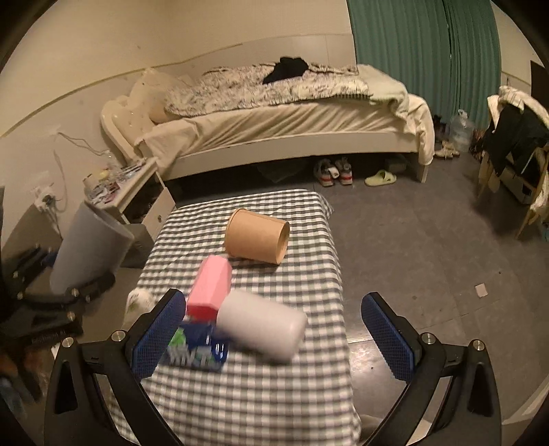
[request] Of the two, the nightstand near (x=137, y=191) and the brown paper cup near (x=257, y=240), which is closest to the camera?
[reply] the brown paper cup
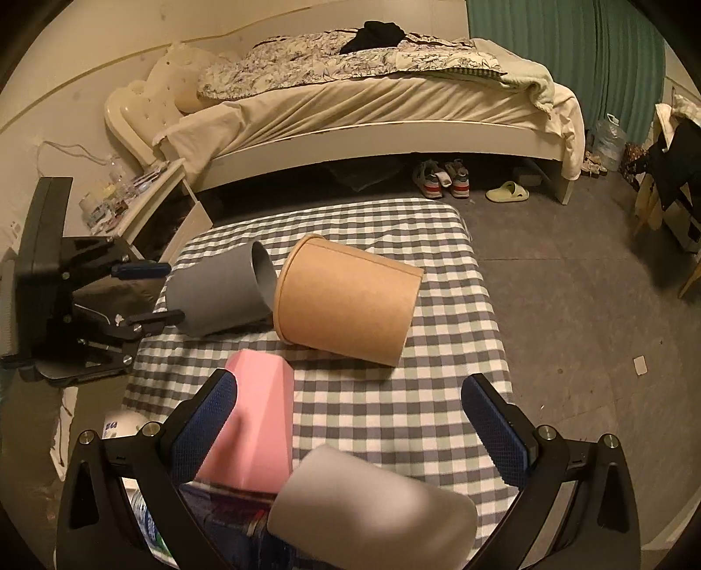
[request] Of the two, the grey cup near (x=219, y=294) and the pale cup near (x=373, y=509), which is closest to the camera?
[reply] the pale cup
